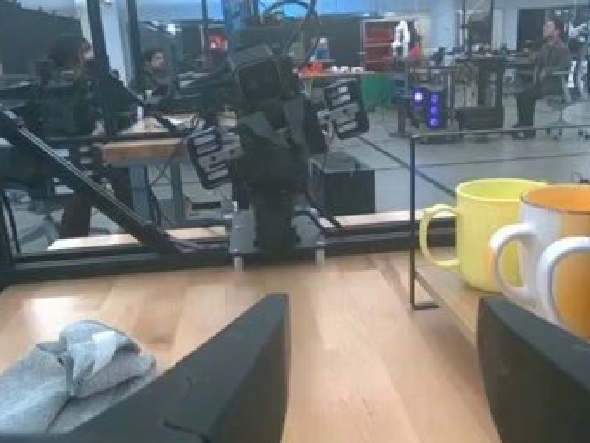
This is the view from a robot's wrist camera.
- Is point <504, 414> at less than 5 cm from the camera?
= No.
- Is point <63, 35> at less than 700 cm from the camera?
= Yes.
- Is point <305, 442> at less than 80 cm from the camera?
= Yes.
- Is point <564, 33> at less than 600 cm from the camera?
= Yes.
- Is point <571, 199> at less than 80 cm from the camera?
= Yes.
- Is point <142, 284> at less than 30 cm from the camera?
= No.
